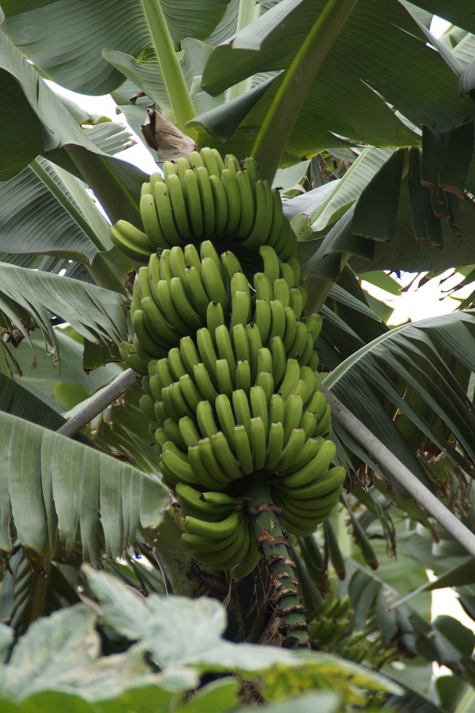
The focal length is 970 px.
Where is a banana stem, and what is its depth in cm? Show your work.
Pixel: (277, 562)
Edge pixels: (255, 473), (299, 646)
Span in the image = √((299 − 255)² + (646 − 473)²) = 179 px
Real span ≈ 38.1 cm
Depth = focal length × real span / span in the image = 970 × 38.1 / 179 = 206.5 cm
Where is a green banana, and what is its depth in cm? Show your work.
Pixel: (130, 241)
Edge pixels: (110, 225), (149, 257)
Span in the image = √((149 − 110)² + (257 − 225)²) = 50 px
Real span ≈ 12.6 cm
Depth = focal length × real span / span in the image = 970 × 12.6 / 50 = 244.4 cm
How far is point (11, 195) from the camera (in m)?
2.966
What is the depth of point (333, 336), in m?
2.988
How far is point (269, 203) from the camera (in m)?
2.426
